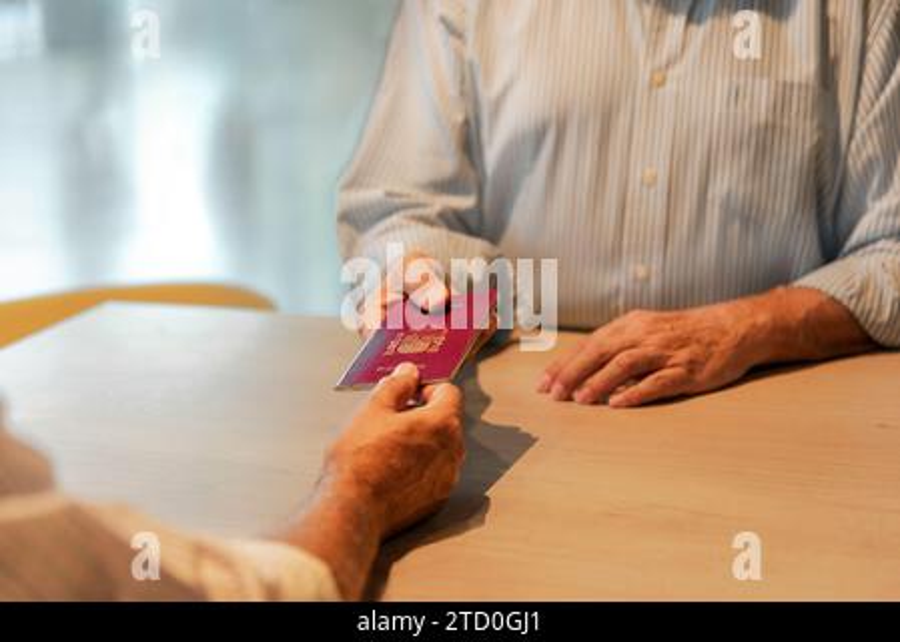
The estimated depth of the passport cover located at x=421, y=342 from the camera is 4.4 feet.
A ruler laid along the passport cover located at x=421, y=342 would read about 0.4 feet.
